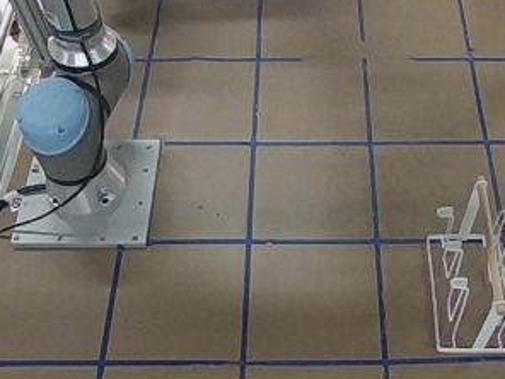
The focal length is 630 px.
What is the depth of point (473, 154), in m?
1.282
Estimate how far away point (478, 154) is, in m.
1.281
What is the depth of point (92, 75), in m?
1.073
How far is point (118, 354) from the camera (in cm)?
107.5
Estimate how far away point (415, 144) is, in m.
1.299
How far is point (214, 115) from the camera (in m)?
1.344
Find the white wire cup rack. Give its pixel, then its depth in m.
(473, 301), 1.114 m
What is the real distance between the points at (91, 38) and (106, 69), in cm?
5.9
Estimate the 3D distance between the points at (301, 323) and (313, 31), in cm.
74.5
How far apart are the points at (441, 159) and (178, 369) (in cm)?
66.1
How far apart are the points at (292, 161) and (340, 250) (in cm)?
22.8
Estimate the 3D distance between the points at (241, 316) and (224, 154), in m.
0.371
